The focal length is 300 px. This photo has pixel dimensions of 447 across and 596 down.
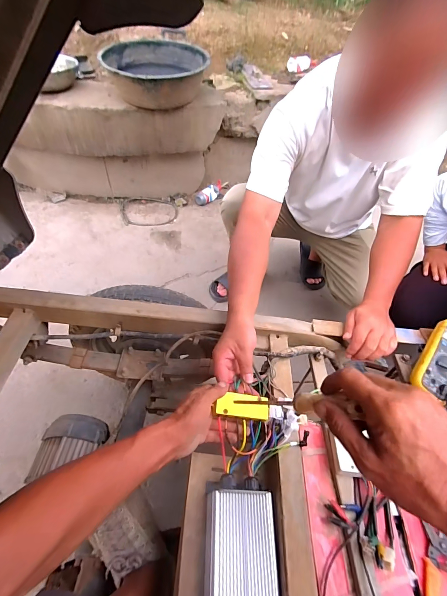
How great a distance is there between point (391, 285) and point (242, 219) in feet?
1.260

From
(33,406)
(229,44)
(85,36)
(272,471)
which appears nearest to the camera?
(272,471)

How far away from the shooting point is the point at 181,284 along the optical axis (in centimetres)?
130.9

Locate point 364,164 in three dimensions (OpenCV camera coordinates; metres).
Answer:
(0.360, -0.341, 0.765)

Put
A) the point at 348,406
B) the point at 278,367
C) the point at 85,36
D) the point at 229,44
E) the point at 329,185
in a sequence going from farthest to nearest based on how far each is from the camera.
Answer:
the point at 229,44 → the point at 85,36 → the point at 329,185 → the point at 278,367 → the point at 348,406

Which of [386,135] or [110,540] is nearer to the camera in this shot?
[110,540]

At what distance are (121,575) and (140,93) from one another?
4.792 feet

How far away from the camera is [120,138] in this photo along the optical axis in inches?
53.91

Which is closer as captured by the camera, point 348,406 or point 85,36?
point 348,406

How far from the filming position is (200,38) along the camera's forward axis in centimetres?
161.4

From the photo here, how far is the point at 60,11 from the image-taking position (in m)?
0.397

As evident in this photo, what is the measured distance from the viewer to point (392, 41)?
51.9cm

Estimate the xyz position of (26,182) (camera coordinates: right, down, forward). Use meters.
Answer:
(-1.044, -0.611, 1.583)

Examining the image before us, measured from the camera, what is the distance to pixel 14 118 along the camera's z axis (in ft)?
1.673

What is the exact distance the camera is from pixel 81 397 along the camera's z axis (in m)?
1.005

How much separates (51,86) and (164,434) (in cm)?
147.1

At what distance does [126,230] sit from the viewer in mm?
1502

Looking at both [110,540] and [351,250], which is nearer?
[110,540]

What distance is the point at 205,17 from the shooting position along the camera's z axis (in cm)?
164.8

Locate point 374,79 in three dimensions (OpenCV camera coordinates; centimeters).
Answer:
(29.4, -42.6, 58.3)

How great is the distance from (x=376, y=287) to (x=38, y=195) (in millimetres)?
1768

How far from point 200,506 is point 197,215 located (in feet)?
4.548

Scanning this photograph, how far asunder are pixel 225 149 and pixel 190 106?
37.7 cm
